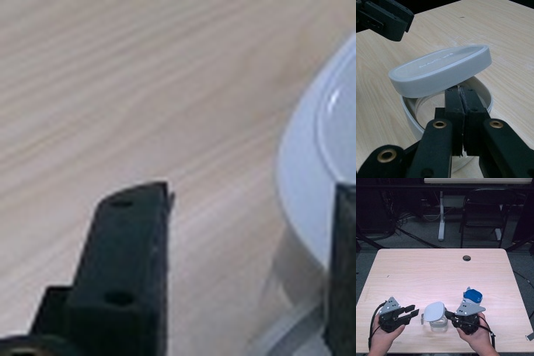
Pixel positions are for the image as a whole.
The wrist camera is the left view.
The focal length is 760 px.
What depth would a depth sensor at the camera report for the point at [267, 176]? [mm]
306 millimetres
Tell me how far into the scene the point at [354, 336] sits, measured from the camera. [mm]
99 millimetres
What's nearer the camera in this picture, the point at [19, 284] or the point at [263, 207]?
the point at [19, 284]
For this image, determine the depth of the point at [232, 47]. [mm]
364 millimetres
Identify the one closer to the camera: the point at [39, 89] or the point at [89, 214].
the point at [89, 214]
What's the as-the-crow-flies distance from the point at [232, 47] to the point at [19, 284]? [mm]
167 millimetres
